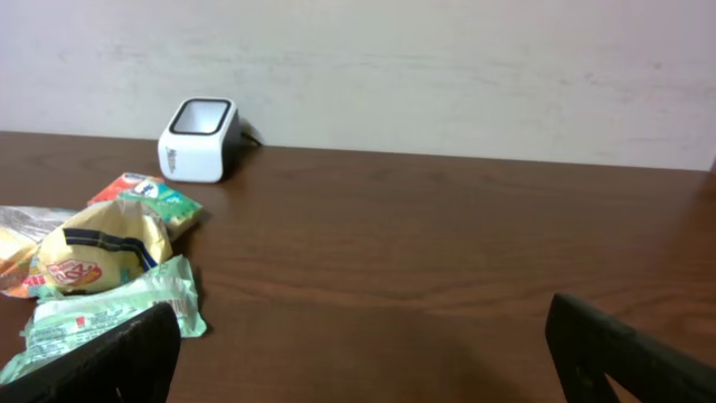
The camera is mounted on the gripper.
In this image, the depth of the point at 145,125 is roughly 0.618 m.
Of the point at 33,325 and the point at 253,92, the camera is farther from the point at 253,92.
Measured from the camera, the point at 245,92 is 0.573 m away.
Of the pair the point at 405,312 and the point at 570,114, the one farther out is the point at 570,114.
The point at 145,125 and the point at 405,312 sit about 0.552 m from each other.
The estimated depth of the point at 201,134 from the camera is 0.482 m.
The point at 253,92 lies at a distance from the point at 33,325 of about 0.413 m.
